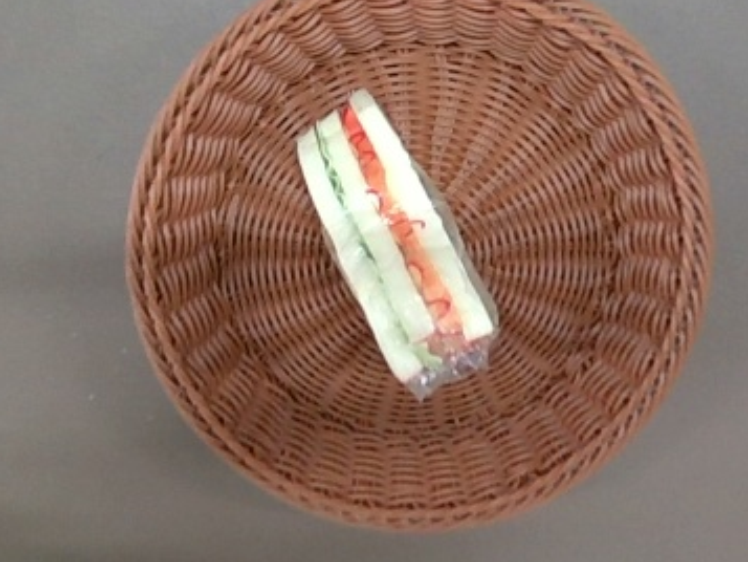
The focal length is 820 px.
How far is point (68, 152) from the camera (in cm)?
43.8
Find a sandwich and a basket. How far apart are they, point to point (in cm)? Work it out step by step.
Sandwich: pixel (399, 242), depth ≈ 36.0 cm
Basket: pixel (600, 368), depth ≈ 45.7 cm
Offset in the image plane ≈ 12.7 cm
Depth offset = 45.7 - 36.0 = 9.7 cm
Total distance = √(offset in the image plane² + depth offset²) = √(12.7² + 9.7²) = 16.0 cm
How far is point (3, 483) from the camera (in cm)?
49.7
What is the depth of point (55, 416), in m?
0.484
